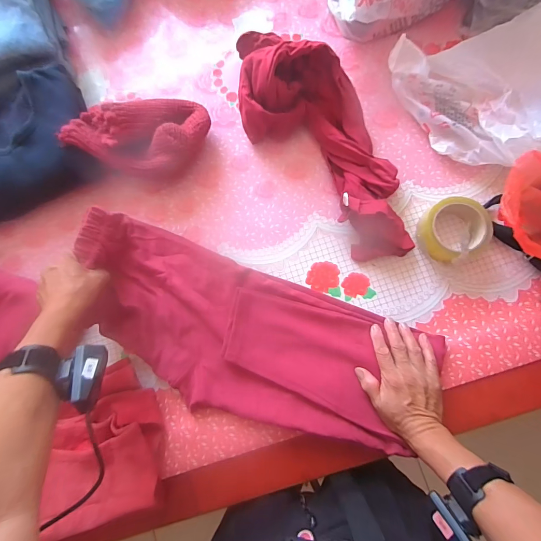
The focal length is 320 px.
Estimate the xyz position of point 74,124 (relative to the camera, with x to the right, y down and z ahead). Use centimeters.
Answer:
(-33.4, -25.0, 55.3)

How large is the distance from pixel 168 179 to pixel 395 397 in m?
0.530

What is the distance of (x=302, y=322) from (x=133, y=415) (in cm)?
30.5

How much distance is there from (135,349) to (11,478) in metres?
0.289

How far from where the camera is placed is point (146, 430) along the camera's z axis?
504 mm

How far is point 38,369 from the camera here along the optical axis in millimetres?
334

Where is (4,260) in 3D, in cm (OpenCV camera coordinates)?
(-51.3, -2.0, 62.7)

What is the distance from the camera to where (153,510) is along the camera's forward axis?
0.501m

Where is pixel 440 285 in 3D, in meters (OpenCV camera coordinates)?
(0.285, 0.025, 0.541)

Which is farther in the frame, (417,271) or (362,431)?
(417,271)

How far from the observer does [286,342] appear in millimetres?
522

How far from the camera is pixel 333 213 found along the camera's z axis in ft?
1.869

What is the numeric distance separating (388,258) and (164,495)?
1.721 ft

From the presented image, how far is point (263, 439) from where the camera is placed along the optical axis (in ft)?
1.673

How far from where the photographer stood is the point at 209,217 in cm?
58.6

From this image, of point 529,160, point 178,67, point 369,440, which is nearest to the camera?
point 529,160

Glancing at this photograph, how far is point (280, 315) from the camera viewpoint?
1.750ft

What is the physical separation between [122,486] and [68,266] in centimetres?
34.0

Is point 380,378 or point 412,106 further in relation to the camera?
point 412,106

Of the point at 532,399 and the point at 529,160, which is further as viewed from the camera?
the point at 532,399

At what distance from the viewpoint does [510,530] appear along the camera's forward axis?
31.0 centimetres

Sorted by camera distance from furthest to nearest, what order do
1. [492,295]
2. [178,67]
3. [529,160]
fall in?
[178,67], [492,295], [529,160]

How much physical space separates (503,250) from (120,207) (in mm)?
679
